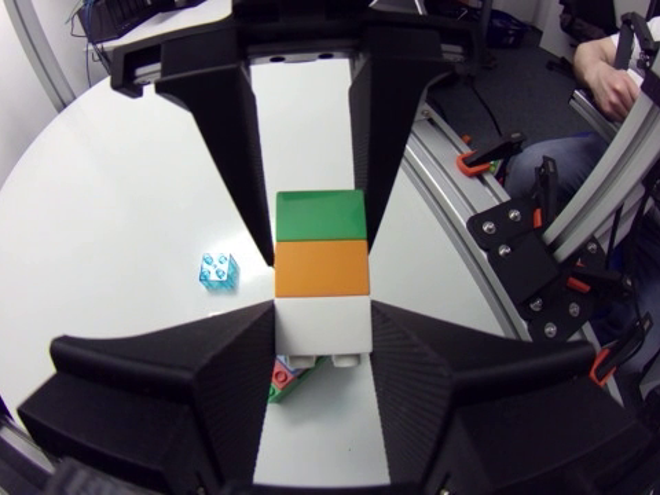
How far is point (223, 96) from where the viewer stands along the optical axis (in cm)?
8.9

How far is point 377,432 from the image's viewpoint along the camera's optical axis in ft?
0.79

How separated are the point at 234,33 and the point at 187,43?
0.02m

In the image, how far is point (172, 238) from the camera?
34.3 cm

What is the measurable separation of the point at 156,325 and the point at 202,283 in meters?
0.07

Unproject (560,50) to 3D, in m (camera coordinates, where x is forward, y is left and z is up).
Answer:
(1.913, -2.242, 1.812)

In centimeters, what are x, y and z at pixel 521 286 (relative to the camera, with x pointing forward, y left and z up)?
(23.7, -16.8, -3.7)

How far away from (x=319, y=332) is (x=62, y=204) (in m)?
0.54

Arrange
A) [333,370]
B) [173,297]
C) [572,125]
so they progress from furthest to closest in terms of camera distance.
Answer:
[572,125] → [173,297] → [333,370]

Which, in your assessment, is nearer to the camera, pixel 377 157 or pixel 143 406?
pixel 143 406

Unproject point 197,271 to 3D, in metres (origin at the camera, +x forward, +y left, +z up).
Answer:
(0.321, 0.145, -0.028)

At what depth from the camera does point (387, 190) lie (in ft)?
0.36

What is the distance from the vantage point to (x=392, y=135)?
102 mm

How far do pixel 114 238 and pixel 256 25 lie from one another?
1.229 ft

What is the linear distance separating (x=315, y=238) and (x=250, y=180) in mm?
30

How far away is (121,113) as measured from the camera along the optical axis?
0.50 meters

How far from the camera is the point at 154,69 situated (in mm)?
98

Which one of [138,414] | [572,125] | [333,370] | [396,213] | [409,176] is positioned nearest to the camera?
[138,414]

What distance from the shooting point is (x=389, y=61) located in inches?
3.54

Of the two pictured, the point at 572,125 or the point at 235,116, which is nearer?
the point at 235,116

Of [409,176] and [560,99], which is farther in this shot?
[560,99]

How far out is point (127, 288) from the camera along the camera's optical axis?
311 millimetres

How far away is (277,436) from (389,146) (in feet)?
0.83
